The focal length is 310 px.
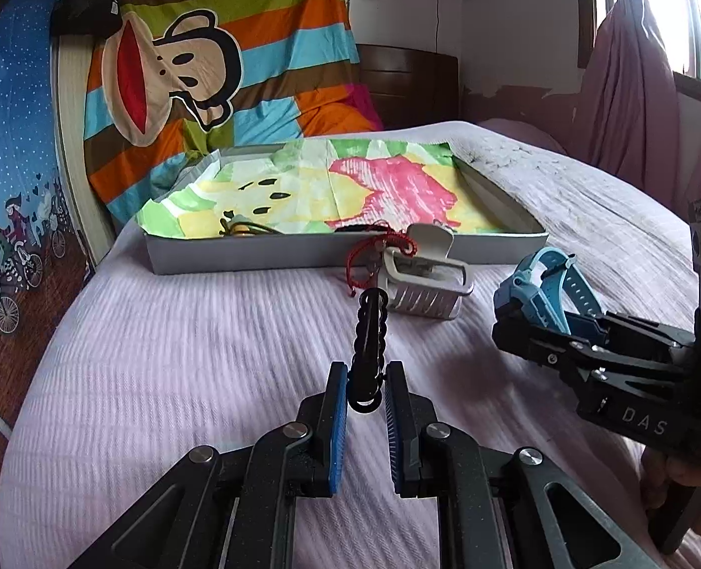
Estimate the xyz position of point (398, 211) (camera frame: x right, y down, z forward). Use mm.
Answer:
(49, -74, 305)

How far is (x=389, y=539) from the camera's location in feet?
0.277

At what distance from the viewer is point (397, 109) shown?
4.843ft

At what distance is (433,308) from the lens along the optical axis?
7.45 inches

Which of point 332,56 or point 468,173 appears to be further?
point 332,56

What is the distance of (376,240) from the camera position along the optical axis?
0.202 m

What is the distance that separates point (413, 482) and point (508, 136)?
128.4cm

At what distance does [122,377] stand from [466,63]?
202.3 centimetres

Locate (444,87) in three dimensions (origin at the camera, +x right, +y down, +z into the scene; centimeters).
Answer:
(52.9, -115.4, 145.9)

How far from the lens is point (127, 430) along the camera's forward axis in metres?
0.101

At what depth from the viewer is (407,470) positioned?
0.065 m

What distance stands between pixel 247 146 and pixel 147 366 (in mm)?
342

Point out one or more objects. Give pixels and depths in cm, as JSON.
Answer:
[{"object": "black wavy hair clip", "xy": [370, 341], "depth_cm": 12.1}]

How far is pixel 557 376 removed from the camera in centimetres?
15.6

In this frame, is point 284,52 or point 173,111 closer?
point 173,111

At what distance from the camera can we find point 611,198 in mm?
319

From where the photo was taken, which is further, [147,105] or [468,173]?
[147,105]

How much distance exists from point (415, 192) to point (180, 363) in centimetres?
31.0
